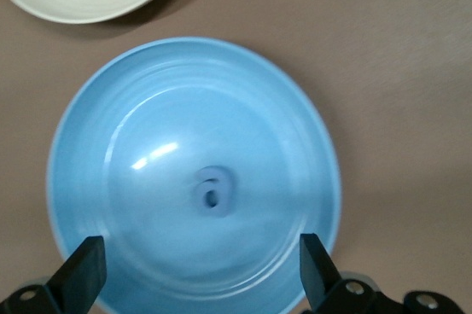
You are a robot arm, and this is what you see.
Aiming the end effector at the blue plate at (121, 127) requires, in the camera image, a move up.
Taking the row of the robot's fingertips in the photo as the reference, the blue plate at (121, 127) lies above it.
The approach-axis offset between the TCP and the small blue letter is 7 centimeters.
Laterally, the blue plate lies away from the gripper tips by 7 centimeters left.
